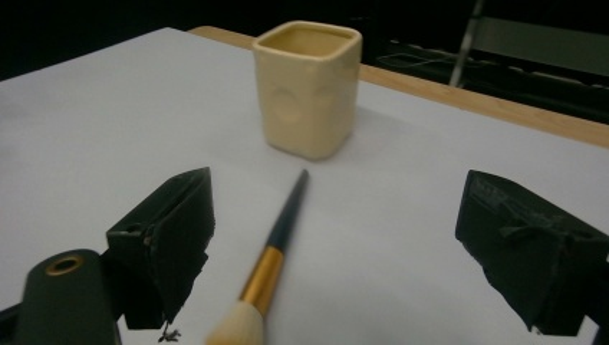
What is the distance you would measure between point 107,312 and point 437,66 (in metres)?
2.145

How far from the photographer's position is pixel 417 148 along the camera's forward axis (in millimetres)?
337

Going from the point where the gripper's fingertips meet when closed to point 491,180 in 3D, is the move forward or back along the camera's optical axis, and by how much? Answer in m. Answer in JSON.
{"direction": "back", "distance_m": 0.031}

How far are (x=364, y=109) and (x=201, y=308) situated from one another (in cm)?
29.2

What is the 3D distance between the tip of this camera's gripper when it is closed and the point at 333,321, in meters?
0.128

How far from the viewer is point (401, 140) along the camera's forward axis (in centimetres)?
34.9

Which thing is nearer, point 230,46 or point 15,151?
point 15,151

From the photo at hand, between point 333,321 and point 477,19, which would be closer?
point 333,321

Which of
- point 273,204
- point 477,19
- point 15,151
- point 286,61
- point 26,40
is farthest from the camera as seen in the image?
point 477,19

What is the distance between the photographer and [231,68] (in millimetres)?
498

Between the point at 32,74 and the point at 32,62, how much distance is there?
63 millimetres

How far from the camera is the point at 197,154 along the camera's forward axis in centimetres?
33.6

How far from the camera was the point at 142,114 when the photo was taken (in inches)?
15.75

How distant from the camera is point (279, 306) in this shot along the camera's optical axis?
21.1cm

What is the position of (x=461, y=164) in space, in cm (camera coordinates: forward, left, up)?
(31.5, -16.1, 0.9)

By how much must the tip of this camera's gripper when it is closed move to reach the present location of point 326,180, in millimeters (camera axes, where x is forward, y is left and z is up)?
(190, -14, 1)

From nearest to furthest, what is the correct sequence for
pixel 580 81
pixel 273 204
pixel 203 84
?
pixel 273 204
pixel 203 84
pixel 580 81

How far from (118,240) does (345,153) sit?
28.5cm

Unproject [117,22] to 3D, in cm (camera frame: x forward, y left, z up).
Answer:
(63.4, 38.2, 31.0)

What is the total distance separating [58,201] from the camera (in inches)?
11.30

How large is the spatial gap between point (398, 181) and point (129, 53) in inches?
20.56

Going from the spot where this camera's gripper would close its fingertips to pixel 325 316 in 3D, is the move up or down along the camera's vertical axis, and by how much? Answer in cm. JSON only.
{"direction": "down", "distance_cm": 8.7}

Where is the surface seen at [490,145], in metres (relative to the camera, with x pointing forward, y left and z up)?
(0.339, -0.205, 0.030)

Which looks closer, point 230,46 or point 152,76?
point 152,76

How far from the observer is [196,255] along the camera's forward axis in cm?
8.2

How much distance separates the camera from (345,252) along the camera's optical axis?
0.794 ft

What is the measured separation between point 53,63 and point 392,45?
6.468 ft
